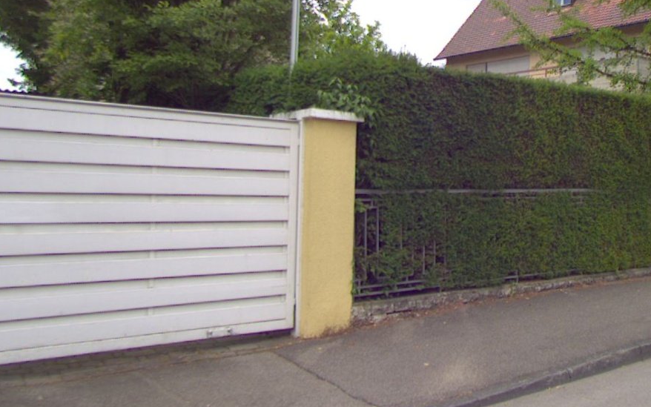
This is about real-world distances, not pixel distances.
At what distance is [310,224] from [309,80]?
1.51 m

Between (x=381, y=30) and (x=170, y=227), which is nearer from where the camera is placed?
(x=170, y=227)

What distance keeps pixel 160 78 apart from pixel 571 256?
17.8 feet

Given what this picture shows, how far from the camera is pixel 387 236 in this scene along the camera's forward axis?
7.18m

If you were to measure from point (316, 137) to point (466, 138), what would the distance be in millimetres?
1826

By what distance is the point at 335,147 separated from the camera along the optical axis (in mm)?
6774

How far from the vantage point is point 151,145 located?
5.98m

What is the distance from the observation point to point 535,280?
8.38 m

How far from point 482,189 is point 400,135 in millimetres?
1310

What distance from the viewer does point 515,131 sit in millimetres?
7970

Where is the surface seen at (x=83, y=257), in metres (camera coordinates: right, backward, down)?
(-1.76, -5.72, 0.38)

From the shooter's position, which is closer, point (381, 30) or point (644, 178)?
point (644, 178)

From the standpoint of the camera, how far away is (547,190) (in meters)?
8.52

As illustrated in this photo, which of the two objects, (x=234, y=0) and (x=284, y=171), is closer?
(x=284, y=171)

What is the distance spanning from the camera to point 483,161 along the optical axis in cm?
782

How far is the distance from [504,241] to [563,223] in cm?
106

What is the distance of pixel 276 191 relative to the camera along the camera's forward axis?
21.7 feet

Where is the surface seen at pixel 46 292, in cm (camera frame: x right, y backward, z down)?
(-198, -561, 61)

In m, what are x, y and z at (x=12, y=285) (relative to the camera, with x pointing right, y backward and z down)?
(-2.17, -5.50, 0.55)

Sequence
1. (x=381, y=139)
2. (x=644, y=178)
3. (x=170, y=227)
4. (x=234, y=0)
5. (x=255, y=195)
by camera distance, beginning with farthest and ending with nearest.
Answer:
1. (x=644, y=178)
2. (x=234, y=0)
3. (x=381, y=139)
4. (x=255, y=195)
5. (x=170, y=227)

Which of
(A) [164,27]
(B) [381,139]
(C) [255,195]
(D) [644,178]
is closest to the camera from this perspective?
(C) [255,195]

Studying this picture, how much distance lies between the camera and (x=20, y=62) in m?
17.4

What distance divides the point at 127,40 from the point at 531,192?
5.97m
